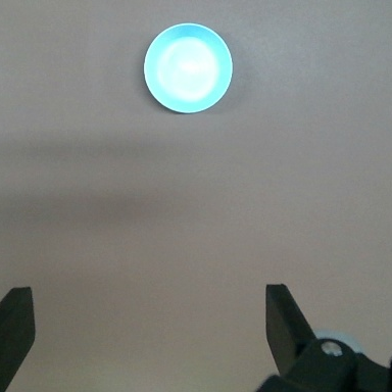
pointing at the blue bowl at (188,68): required horizontal and vertical move
[inches] Answer: Just 1.3 inches right and 5.0 inches up.
tcp to the blue bowl at (188,68) along the approach axis, how far
[inches] Answer: Approximately 16.7 inches.
